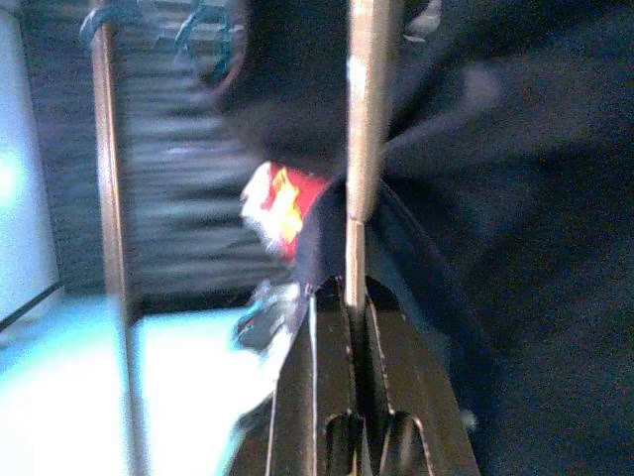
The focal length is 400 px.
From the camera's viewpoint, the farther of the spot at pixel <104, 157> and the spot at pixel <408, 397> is the spot at pixel <104, 157>.
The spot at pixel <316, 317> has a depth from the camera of 80 mm.
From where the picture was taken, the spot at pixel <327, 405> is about 64 mm away.
